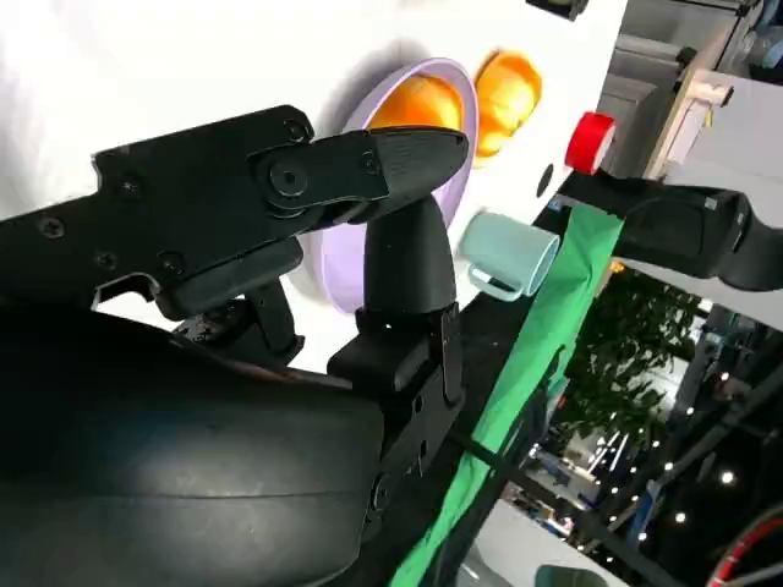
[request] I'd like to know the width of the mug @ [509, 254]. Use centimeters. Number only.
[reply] 11.3
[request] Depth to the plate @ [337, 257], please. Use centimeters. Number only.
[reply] 34.8
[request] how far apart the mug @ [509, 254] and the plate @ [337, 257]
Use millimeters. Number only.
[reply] 267
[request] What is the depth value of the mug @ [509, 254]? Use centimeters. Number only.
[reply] 55.0
